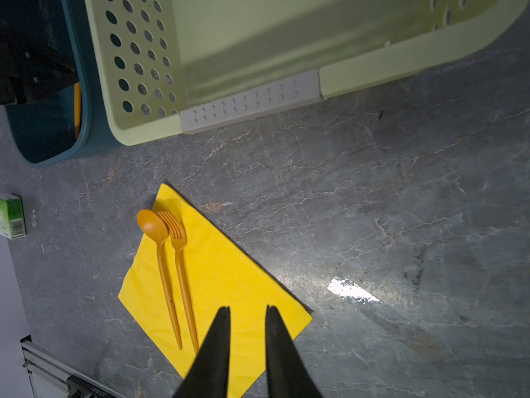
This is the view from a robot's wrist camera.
### Say whether the spoon at column 151, row 223 is less than 49 cm from the pincer tips. True or false?
true

### The fork at column 178, row 232 — left of the gripper or not? True or false?
true

### Along the gripper's pointing direction, how far is the fingertip plane from the fork at column 178, row 232, in cm? Leave out the unit.
15.0

